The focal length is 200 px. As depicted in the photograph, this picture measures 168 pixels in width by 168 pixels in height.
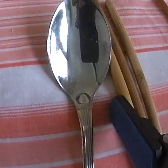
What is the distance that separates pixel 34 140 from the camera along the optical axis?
0.356 feet

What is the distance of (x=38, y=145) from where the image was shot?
108 millimetres

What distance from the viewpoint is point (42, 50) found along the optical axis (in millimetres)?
123

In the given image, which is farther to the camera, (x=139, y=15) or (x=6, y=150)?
(x=139, y=15)

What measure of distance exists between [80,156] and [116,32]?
0.282 feet

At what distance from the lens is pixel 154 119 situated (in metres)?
0.124

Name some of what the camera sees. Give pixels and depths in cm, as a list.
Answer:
- steel spoon (80,52): 11.6 cm

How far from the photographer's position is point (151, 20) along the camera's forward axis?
148 mm

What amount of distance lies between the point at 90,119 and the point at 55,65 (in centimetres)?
3.9

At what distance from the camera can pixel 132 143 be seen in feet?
0.311

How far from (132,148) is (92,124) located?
3.2 centimetres

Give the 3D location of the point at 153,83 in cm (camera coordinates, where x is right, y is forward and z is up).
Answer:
(4.9, 13.3, -0.1)

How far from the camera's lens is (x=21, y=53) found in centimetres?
12.0

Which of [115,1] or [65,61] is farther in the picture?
[115,1]

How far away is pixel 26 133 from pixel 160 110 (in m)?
0.088

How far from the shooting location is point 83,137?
0.115 meters

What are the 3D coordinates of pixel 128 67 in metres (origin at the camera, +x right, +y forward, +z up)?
(0.030, 0.130, 0.010)
